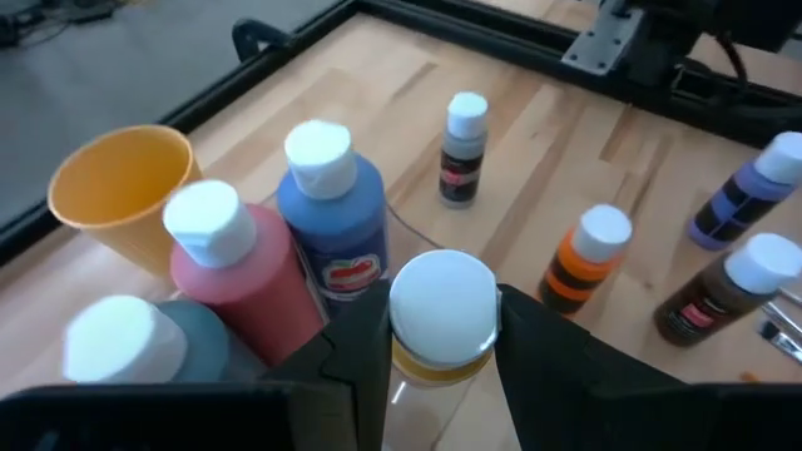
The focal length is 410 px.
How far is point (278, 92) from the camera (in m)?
0.451
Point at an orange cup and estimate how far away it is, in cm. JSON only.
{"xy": [115, 181], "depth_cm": 26.9}
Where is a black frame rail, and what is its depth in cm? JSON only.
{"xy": [505, 35], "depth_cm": 48.6}
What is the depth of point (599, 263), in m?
0.230
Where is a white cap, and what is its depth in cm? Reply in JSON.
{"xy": [123, 338], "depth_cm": 12.0}
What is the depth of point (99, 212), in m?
0.255
